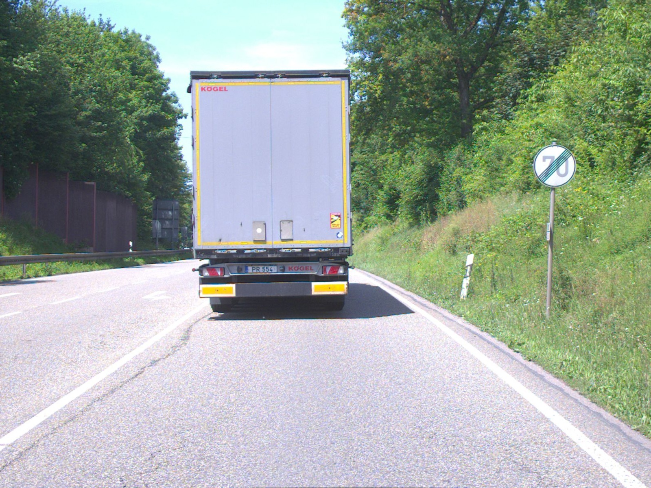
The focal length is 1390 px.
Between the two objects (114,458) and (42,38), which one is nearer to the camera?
(114,458)

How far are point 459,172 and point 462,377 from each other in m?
50.4

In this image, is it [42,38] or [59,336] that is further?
[42,38]

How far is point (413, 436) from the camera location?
10091 mm

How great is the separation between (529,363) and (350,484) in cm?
725

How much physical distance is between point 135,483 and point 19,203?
194 ft

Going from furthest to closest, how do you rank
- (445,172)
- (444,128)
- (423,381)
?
(445,172)
(444,128)
(423,381)

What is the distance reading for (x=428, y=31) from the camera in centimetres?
6616

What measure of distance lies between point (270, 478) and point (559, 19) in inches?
2004

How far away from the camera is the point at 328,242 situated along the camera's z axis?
71.1 feet

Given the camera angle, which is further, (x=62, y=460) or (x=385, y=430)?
(x=385, y=430)

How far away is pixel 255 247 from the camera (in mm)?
21788

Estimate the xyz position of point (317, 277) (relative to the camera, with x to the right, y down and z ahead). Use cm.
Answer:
(-14, 58, 2404)

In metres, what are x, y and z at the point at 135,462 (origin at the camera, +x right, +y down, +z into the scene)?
(-1.24, 1.41, 9.07)

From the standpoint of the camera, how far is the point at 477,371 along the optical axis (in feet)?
47.4

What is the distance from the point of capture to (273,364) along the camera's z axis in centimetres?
1541

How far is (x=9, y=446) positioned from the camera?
380 inches

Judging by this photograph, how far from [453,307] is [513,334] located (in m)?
7.14

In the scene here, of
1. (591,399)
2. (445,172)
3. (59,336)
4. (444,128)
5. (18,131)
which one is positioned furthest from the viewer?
(445,172)

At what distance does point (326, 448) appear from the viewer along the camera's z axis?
9623 millimetres

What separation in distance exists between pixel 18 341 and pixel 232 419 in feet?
29.0

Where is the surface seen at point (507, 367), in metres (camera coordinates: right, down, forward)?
(1.92, 1.30, 14.71)

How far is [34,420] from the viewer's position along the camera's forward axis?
1115 centimetres
